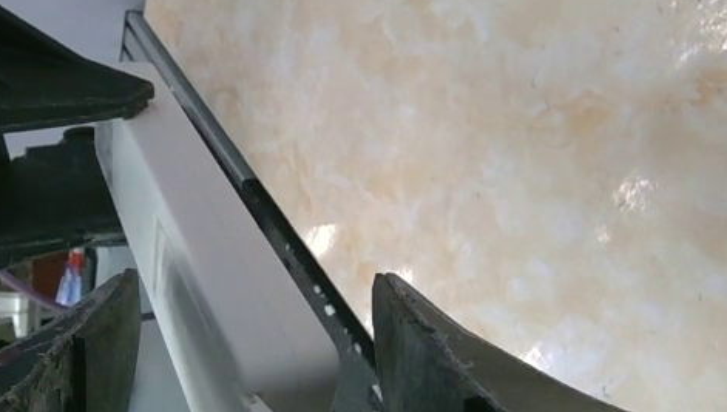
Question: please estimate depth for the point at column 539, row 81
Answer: around 28.5 cm

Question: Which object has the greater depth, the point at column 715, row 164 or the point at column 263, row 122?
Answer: the point at column 263, row 122

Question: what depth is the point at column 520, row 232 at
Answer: around 29.8 cm

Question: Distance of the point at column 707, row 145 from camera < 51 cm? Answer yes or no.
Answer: yes

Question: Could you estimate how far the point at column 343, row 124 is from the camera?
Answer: around 40.3 cm

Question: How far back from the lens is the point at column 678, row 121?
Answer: around 23.9 cm

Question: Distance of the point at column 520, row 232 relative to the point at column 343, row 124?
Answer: around 14.5 cm

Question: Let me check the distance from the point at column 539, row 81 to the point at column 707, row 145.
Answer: around 7.3 cm

